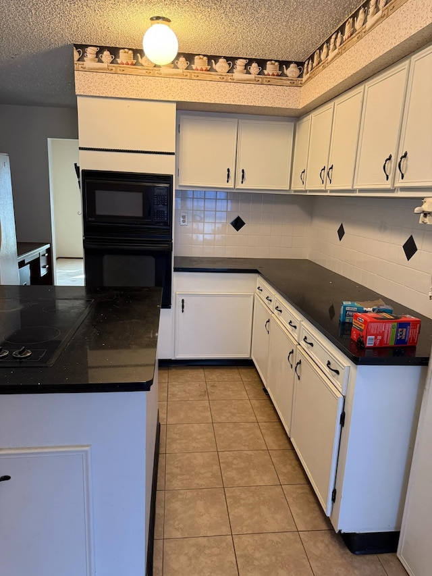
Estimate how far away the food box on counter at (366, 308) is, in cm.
183.2
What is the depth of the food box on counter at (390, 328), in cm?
155.8
